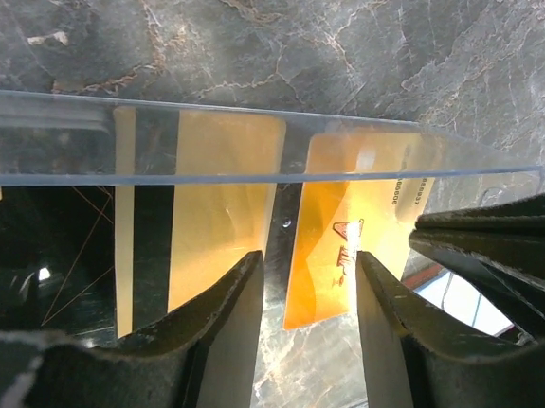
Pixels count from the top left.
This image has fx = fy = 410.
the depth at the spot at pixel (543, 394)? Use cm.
Approx. 3.2 cm
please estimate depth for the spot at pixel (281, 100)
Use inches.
Approx. 6.0 in
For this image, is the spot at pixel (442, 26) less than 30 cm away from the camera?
Yep
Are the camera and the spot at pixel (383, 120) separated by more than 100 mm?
Yep
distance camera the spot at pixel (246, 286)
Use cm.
Approx. 11.0 cm
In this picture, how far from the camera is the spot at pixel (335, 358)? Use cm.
Approx. 23.7 cm
